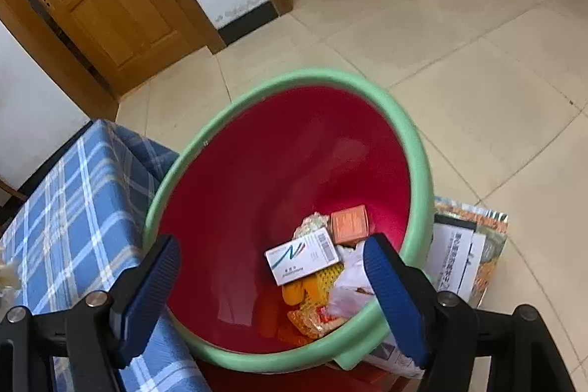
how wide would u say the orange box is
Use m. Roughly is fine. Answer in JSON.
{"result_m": 0.05}
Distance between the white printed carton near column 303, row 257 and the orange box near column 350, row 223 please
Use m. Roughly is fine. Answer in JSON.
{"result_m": 0.08}
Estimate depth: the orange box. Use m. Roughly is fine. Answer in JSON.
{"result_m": 0.39}
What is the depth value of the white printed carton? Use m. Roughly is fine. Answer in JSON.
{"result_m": 0.38}
